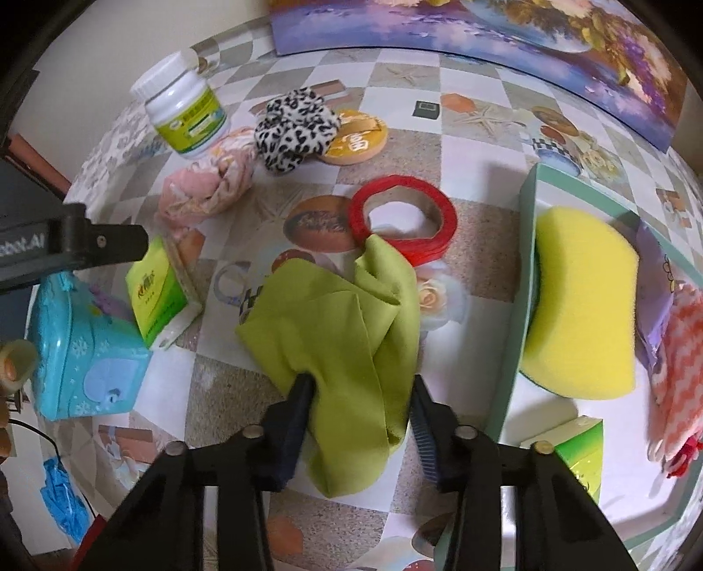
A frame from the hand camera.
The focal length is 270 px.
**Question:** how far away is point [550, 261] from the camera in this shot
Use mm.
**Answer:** 107 mm

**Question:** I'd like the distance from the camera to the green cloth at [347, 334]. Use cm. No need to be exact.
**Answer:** 12 cm

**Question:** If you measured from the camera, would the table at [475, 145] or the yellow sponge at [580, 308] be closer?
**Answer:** the yellow sponge

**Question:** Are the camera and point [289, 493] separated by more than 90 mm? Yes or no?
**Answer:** yes

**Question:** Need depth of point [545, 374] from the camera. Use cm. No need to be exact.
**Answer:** 10 cm

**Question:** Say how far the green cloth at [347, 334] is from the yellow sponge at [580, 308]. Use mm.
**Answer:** 110 mm

